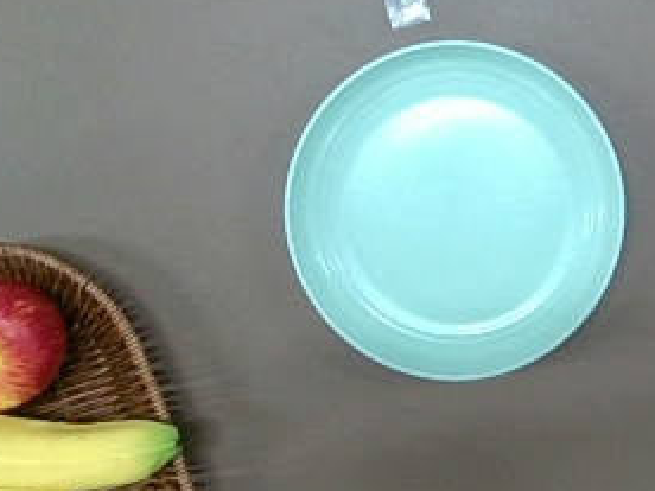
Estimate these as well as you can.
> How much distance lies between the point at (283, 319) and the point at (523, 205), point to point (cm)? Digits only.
16
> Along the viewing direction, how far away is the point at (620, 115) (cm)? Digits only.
52
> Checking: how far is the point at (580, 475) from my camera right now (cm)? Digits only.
56
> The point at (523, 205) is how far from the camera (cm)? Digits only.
53
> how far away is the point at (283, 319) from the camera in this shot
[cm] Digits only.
58
